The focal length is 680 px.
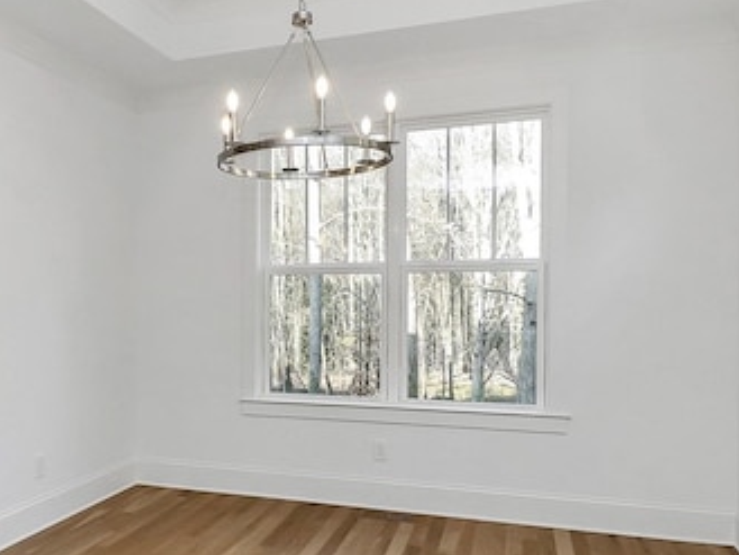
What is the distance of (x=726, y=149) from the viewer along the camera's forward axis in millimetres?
4029

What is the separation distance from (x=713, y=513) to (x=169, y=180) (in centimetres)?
378

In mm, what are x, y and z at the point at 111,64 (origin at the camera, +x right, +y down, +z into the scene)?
(-1602, -1317, 4039)

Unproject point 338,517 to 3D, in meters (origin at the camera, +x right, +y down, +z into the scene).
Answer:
(-0.21, 1.43, 4.02)

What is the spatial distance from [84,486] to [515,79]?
11.7ft

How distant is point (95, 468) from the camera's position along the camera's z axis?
13.4 feet

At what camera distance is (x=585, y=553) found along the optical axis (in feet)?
12.0

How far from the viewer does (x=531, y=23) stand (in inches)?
152

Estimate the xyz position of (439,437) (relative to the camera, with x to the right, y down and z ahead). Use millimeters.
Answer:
(390, 970, 4220)

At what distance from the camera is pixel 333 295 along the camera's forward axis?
178 inches

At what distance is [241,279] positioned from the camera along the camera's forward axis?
450cm

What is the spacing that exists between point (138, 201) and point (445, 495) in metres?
2.83

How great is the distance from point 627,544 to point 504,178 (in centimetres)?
213

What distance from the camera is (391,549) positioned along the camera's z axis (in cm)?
356

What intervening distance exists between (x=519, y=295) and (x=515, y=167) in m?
0.76

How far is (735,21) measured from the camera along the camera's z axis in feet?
13.0

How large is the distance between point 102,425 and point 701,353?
352cm

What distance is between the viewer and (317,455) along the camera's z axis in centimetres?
436
